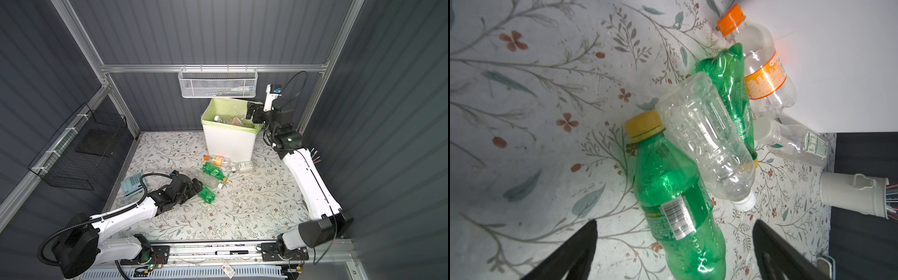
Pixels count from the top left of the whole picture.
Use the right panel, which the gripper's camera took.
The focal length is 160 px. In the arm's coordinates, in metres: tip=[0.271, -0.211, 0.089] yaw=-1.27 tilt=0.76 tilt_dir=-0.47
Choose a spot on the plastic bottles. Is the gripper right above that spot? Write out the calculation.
Plastic bottles: at (707, 145)
Going straight down, the gripper lands at: (650, 213)
Offset right in the picture ≈ 0.052 m
Offset up in the picture ≈ 0.049 m
Picture right, in the arm's axes = (cos(yaw), sin(yaw)) = (cos(-1.27), sin(-1.27)) = (0.296, -0.955)
Picture up, in the arm's axes = (-sin(yaw), cos(yaw)) = (0.955, 0.296)
Move = offset right × picture right + offset up × picture up = 0.052 × (0.296, -0.955) + 0.049 × (0.955, 0.296) = (0.062, -0.035) m
Target = tip + move = (0.271, -0.211) + (0.062, -0.035) = (0.333, -0.246) m
Length of the move = √(0.062² + (-0.035)²) = 0.071 m
Lined up (within 0.02 m)? 0.071 ≥ 0.02, so no
